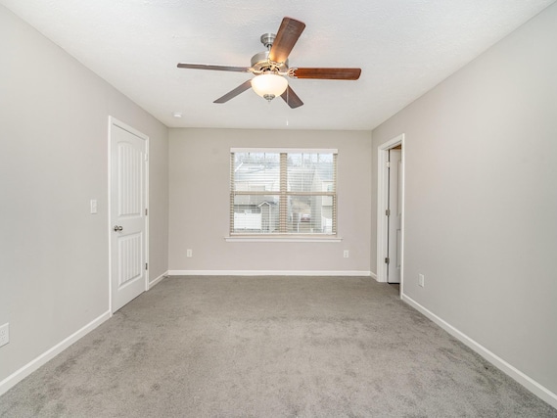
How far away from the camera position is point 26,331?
5.90 ft

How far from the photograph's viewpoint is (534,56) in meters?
1.75

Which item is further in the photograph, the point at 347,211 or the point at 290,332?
the point at 347,211

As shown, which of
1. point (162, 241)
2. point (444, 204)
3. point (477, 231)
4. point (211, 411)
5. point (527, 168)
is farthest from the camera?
point (162, 241)

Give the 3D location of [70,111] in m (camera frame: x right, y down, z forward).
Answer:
(-1.75, -0.82, 2.19)

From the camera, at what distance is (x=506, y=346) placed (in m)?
1.94

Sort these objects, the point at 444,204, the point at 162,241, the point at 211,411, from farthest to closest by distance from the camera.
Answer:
the point at 162,241 → the point at 444,204 → the point at 211,411

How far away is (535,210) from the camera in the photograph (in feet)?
5.70

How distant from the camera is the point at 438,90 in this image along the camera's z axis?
270 centimetres

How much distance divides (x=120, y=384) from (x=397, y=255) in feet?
12.5

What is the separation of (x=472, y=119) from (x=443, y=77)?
23.3 inches

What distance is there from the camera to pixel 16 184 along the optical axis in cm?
171

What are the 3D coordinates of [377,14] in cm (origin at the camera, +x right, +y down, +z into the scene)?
(63, -125, 171)

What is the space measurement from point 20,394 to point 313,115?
3.80 metres

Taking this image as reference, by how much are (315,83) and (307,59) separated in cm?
45

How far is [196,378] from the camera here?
1.81 m

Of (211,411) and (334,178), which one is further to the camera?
(334,178)

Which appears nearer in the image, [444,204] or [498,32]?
[498,32]

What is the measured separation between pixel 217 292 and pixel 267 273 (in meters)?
1.05

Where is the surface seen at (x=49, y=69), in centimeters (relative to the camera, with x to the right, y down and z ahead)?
(-174, -106, 197)

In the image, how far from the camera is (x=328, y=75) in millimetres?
1941

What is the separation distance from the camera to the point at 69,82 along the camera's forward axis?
2.16m

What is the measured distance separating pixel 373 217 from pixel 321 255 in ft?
3.45
